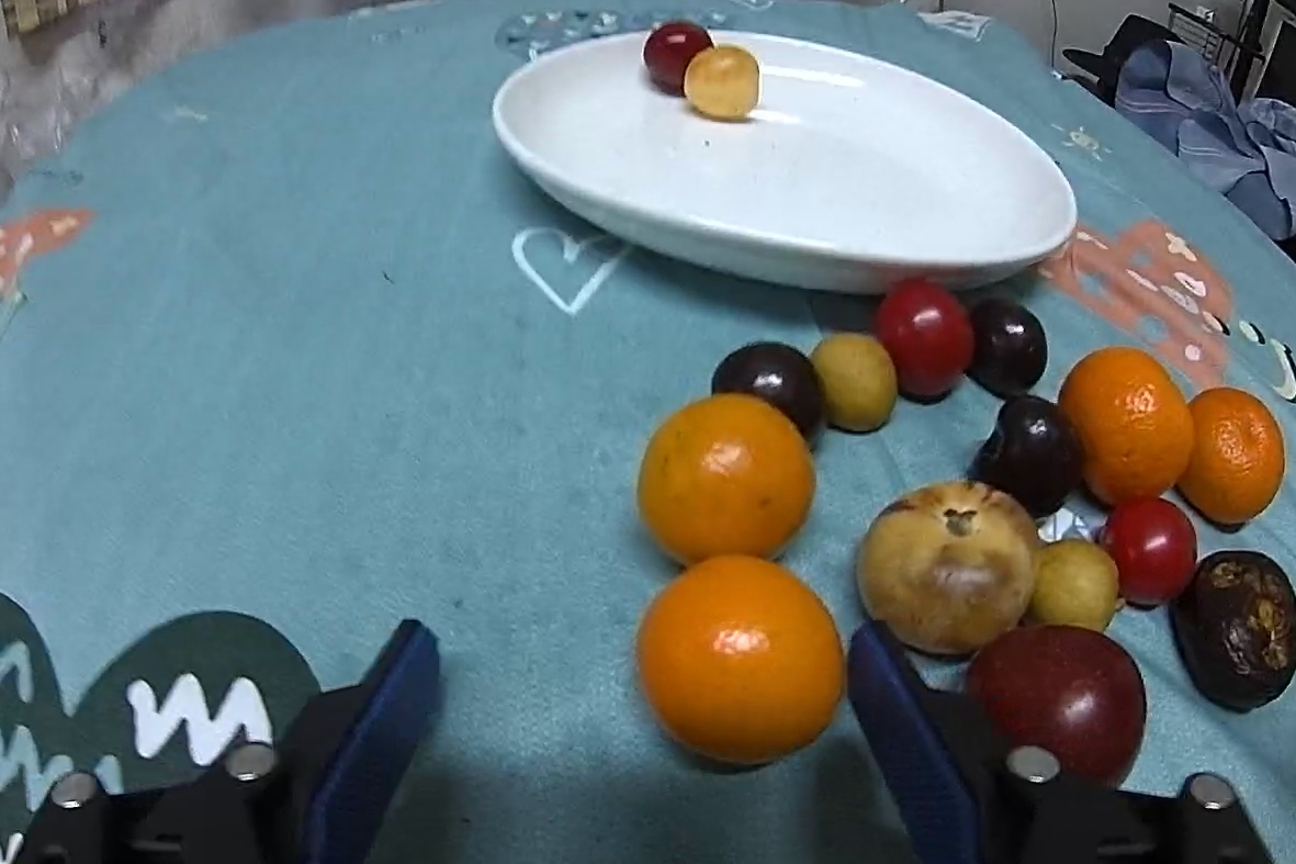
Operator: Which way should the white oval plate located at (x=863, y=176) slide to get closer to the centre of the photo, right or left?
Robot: Left
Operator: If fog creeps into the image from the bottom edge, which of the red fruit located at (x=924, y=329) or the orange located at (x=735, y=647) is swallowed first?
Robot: The orange
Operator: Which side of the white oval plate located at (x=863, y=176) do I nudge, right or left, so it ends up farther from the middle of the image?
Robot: Left
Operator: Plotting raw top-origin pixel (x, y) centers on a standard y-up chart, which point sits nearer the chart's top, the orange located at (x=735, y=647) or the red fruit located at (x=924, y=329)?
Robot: The orange
